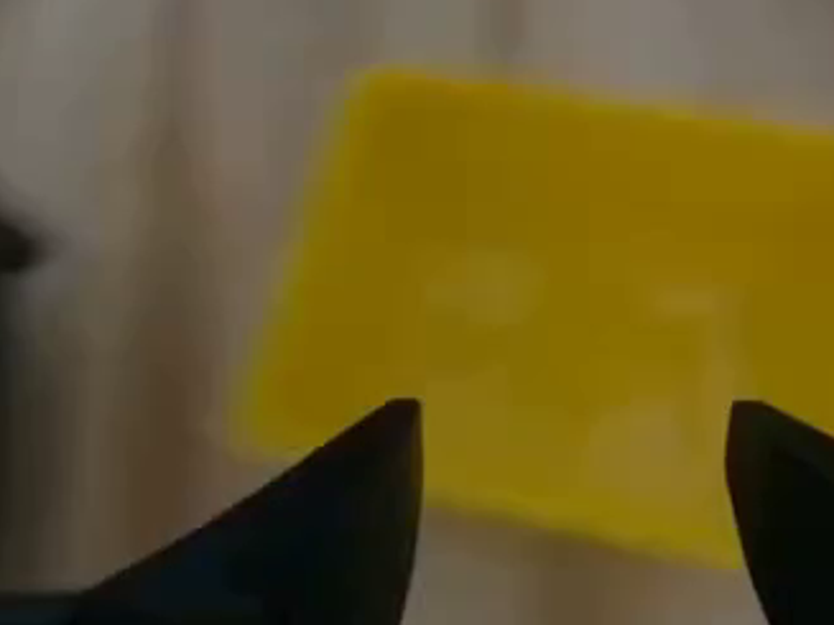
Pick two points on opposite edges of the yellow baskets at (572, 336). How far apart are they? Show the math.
True size: about 13.3 cm
Edges: (541, 525), (612, 100)
Apparent size = sqrt((612 - 541)^2 + (525 - 100)^2) = 431 px
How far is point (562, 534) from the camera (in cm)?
26.3
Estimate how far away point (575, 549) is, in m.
0.261
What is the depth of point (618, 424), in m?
0.272
